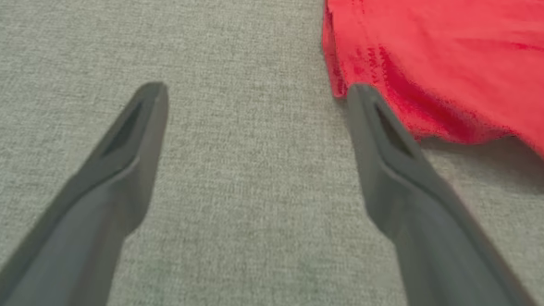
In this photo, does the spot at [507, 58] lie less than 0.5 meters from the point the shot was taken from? yes
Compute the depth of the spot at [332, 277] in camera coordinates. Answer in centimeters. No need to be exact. 16 centimeters.
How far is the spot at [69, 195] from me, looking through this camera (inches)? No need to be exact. That's 3 inches.
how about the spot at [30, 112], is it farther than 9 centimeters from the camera yes
